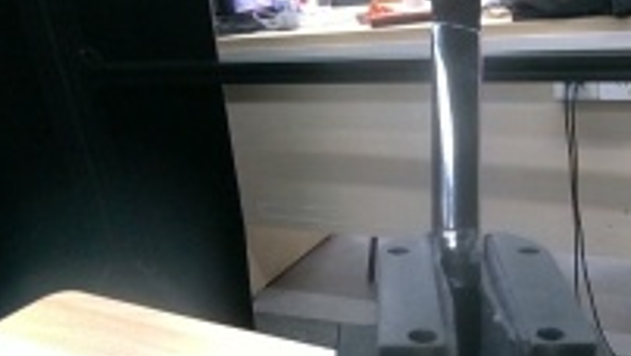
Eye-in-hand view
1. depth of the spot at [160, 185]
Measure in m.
Roughly 1.506 m.
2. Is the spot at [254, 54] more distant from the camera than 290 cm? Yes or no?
no
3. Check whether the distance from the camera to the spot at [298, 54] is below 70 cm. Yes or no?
no
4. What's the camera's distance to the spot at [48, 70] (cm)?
Roughly 149.0 cm from the viewpoint.
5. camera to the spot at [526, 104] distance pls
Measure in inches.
Roughly 53.2 in from the viewpoint.
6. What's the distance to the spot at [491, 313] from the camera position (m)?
Close to 0.087 m.
